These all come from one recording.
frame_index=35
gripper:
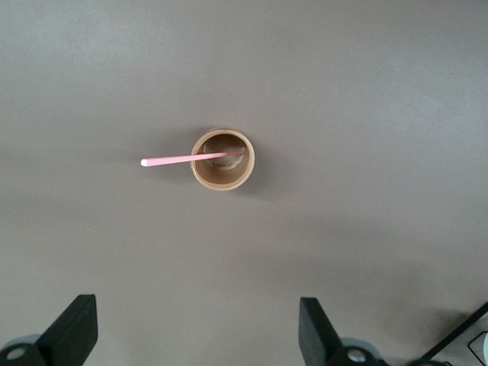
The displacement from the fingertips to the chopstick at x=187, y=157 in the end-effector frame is 31 mm to the left, 57 mm up and 265 mm forward.
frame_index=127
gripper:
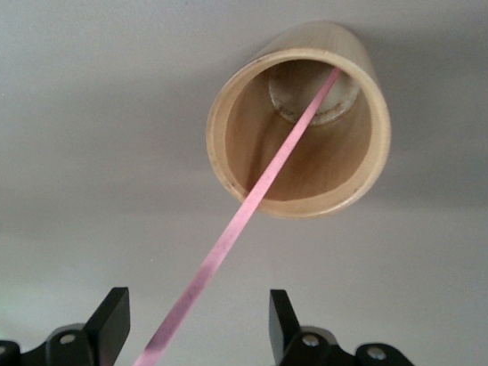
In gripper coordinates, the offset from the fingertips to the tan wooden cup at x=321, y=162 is 71 mm to the right, 64 mm up and 52 mm forward.
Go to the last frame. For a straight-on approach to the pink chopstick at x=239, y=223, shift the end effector 18 mm to the right and 42 mm up.
